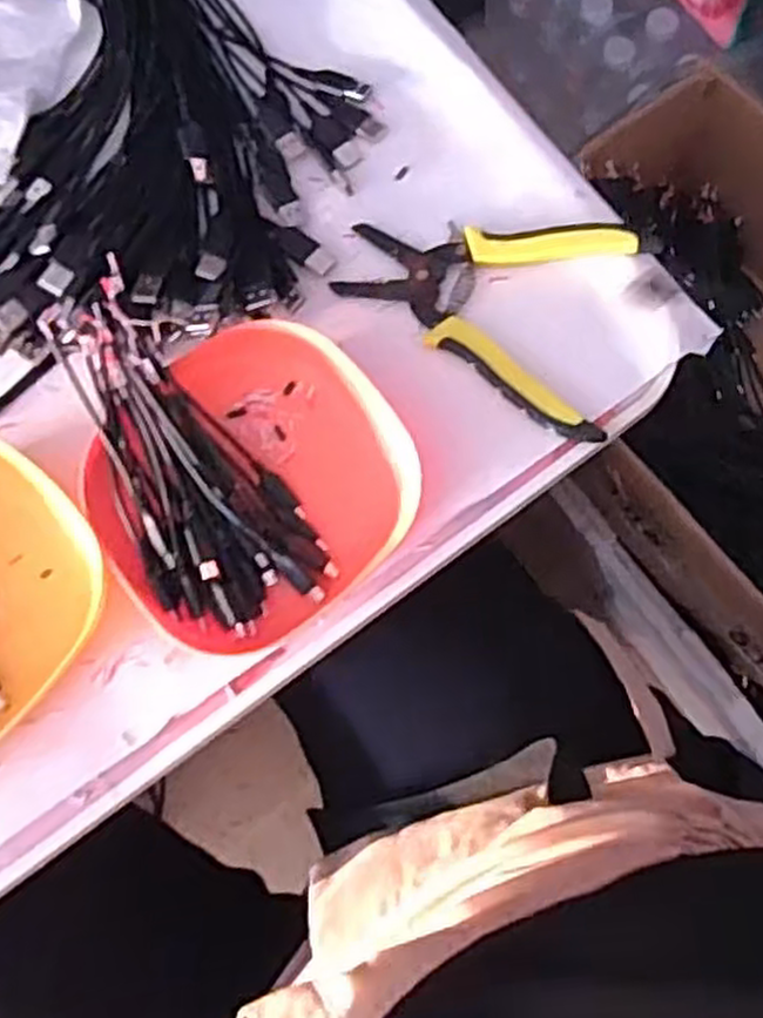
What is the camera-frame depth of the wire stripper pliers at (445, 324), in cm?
45.8
